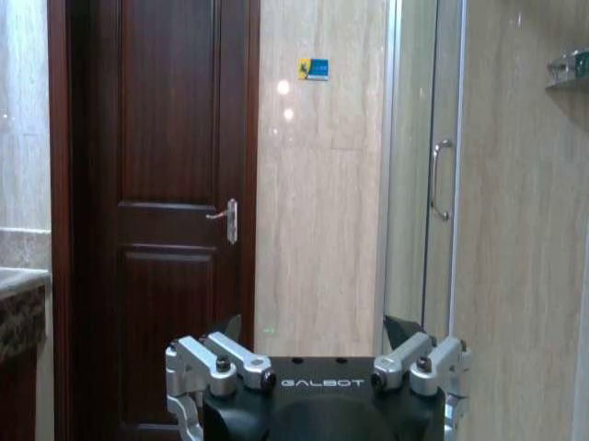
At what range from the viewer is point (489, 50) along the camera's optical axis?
126.6cm

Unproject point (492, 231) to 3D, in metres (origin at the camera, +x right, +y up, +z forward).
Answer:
(0.855, -0.023, 1.297)

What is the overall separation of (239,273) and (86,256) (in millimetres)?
675

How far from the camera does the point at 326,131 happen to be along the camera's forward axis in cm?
125.6

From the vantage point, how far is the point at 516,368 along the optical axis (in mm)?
1320

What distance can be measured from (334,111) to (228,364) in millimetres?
1208

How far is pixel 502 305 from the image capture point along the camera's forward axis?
1310 mm

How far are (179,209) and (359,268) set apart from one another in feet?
2.710

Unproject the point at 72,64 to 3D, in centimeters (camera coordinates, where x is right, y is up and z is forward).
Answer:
(-92.8, 49.1, 121.1)

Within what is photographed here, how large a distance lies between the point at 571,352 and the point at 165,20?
2126 mm

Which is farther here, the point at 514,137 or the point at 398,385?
the point at 514,137

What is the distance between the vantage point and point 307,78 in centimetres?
124.7

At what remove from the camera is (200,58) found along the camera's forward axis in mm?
1321

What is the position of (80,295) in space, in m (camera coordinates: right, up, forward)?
(-0.944, -0.233, 1.276)

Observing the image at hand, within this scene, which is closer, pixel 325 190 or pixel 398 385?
pixel 398 385

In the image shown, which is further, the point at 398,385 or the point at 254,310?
the point at 254,310

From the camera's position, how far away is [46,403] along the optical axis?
123.9 cm

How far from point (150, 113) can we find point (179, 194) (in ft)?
0.975

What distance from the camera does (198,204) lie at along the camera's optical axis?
1.340m

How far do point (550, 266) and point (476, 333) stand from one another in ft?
1.305

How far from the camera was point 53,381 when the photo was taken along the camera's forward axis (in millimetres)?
1221
